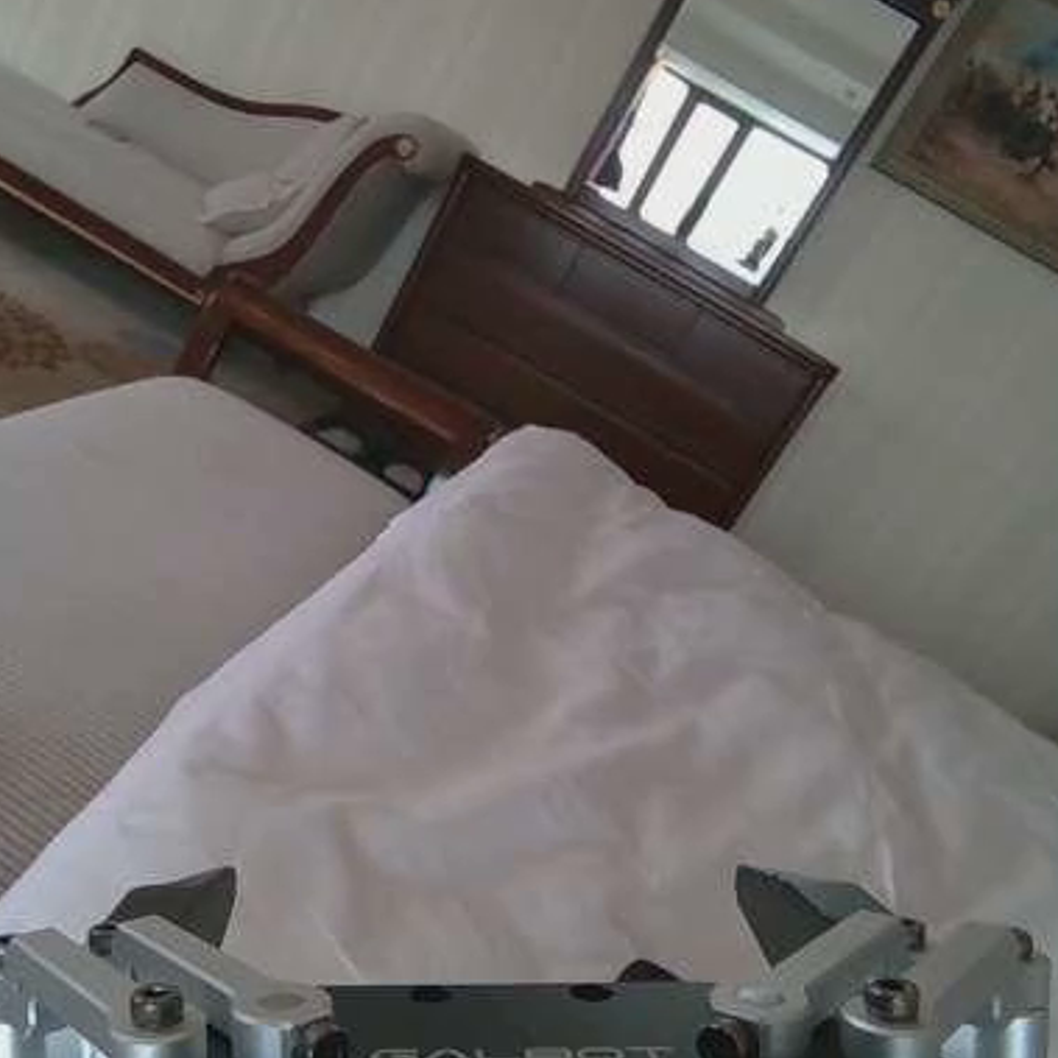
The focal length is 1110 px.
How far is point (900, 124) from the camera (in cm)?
304.4
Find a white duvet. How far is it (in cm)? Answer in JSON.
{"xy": [501, 760], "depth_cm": 68.8}
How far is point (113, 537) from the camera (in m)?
1.09
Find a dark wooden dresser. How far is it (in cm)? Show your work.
Pixel: (531, 308)
Endpoints: (426, 246), (779, 449)
Size in the image = sqrt((779 - 426)**2 + (449 - 246)**2) = 407 px
True size ~ 110.6 cm
Distance from the camera = focal length * true size / size in the image = 1110 * 110.6 / 407 = 301.6 cm
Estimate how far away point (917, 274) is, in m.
3.16
